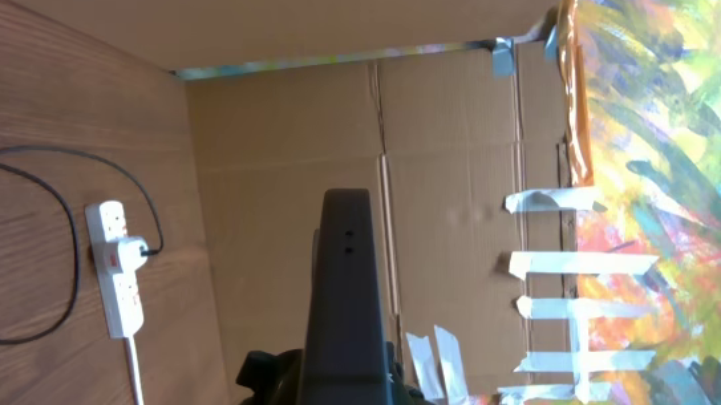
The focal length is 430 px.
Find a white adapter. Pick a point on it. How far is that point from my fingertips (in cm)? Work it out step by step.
Where the fingertips would meet: pixel (346, 372), depth ≈ 9.5 cm
White adapter: pixel (117, 250), depth ≈ 61.1 cm
Forward = object depth - fingertip depth = 61.1 - 9.5 = 51.6 cm
Right of the fingertips ≈ -33.0 cm
Down from the fingertips ≈ 1.0 cm
Straight-line distance = √(forward² + right² + down²) = √(51.6² + (-33.0)² + 1.0²) = 61.3 cm
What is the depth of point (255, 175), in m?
1.003
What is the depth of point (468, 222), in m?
0.984
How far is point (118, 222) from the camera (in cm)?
65.5
